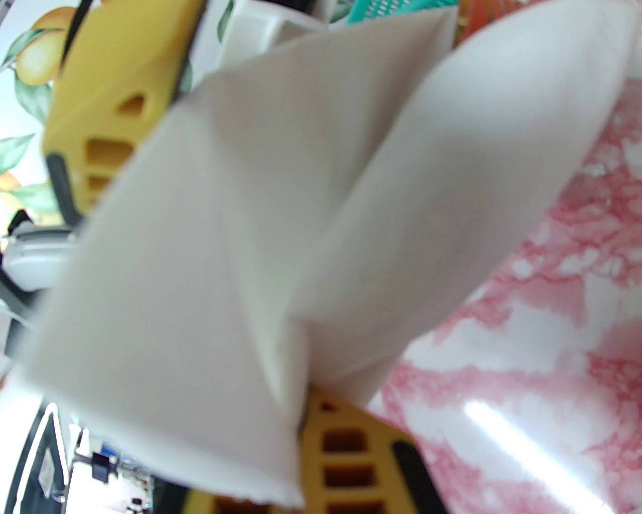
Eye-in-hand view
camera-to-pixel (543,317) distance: 15.5 centimeters
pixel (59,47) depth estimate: 49.5 centimeters
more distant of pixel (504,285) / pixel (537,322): Pixel (504,285)
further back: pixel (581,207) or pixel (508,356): Pixel (508,356)
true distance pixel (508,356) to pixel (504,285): 4.9 centimeters
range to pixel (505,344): 17.6 centimeters
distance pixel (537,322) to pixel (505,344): 2.8 centimeters
